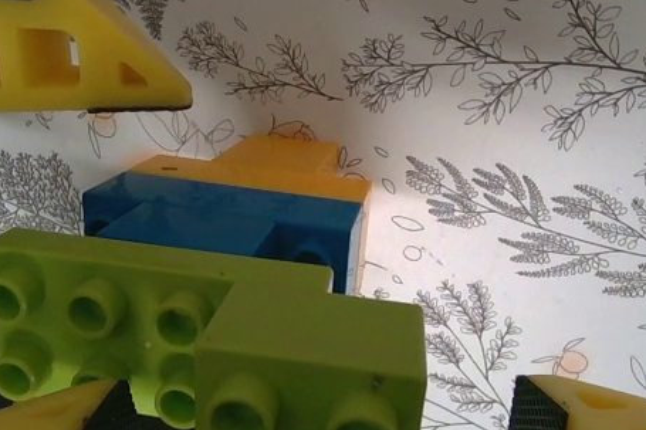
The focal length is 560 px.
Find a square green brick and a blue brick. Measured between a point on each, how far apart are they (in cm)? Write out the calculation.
Square green brick: at (81, 310), depth: about 9.8 cm
Blue brick: at (138, 207), depth: about 13.2 cm
Gap across the image: about 1.7 cm
Depth gap = 13.2 - 9.8 = 3.4 cm
Total distance = sqrt(gap across the image^2 + depth gap^2) = sqrt(1.7^2 + 3.4^2) = 3.8 cm
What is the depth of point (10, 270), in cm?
9.8
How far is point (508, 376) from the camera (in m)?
0.20
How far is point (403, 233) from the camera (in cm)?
19.5
